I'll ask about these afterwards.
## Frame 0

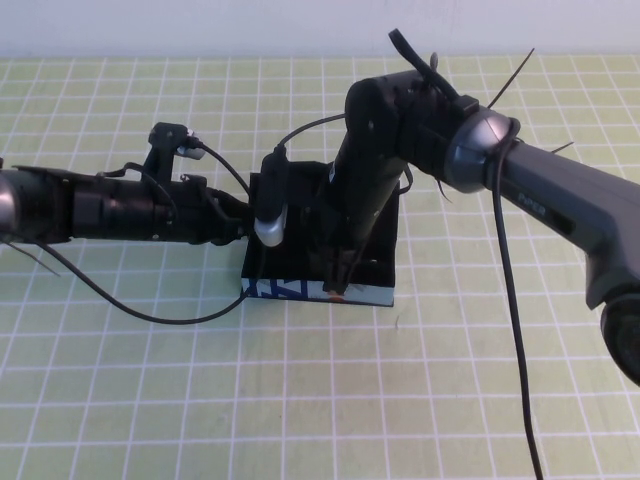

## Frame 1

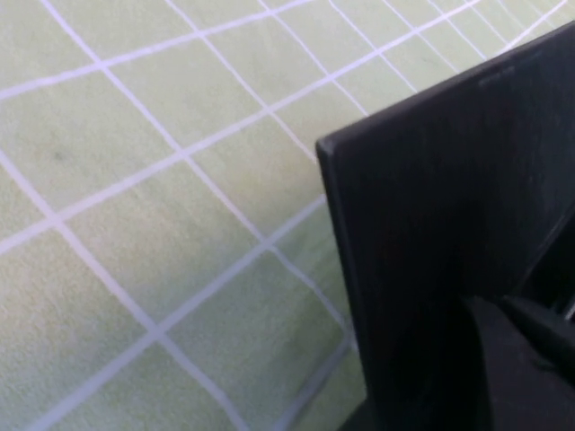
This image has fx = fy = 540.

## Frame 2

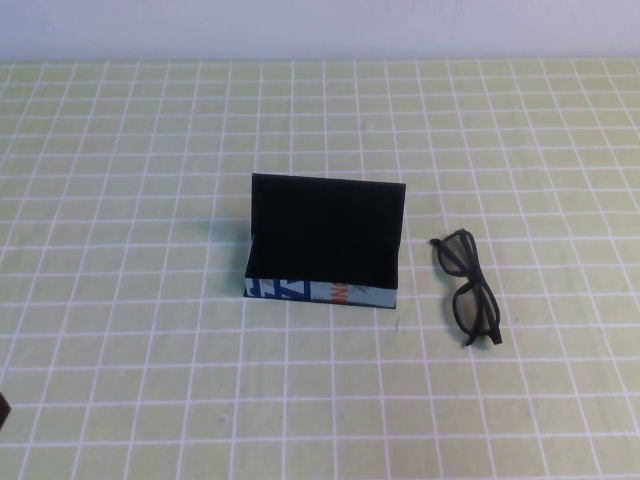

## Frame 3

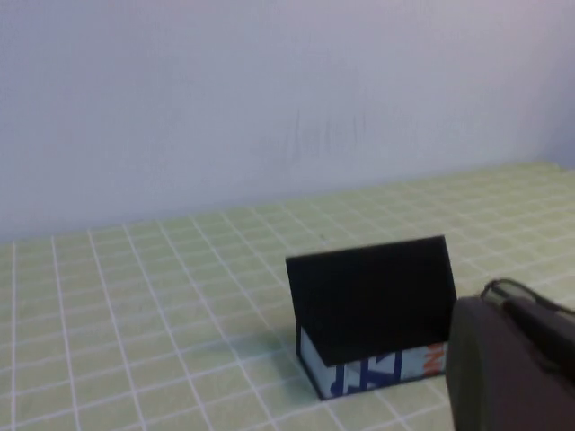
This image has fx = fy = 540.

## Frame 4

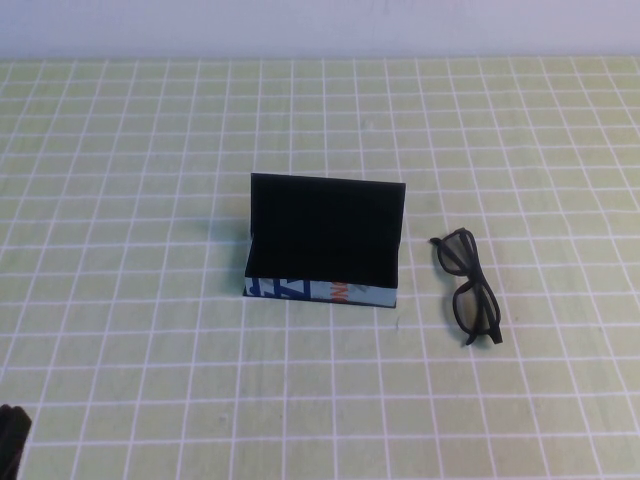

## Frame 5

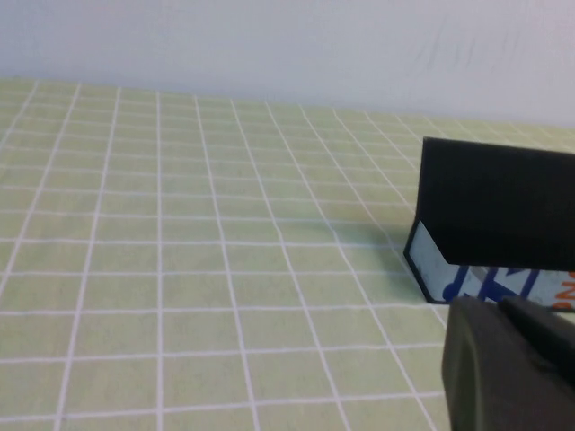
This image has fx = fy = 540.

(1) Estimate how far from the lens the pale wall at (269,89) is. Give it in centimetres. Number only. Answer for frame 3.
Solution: 81.6
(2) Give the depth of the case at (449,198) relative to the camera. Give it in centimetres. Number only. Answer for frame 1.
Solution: 10.2
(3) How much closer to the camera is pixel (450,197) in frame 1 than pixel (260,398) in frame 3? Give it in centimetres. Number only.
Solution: 37.1
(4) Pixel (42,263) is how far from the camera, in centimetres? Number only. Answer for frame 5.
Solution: 37.8
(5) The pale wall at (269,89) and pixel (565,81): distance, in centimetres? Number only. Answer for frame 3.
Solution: 59.8
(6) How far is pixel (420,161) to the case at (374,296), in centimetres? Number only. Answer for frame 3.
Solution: 53.1
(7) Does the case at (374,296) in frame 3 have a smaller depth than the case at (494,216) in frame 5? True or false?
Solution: False.
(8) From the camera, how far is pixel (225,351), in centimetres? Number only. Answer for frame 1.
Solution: 14.4
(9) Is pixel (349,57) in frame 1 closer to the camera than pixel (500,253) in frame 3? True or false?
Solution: True.
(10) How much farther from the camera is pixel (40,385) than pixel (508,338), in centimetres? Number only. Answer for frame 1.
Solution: 2.4
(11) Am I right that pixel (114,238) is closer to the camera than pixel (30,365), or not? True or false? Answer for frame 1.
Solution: False.
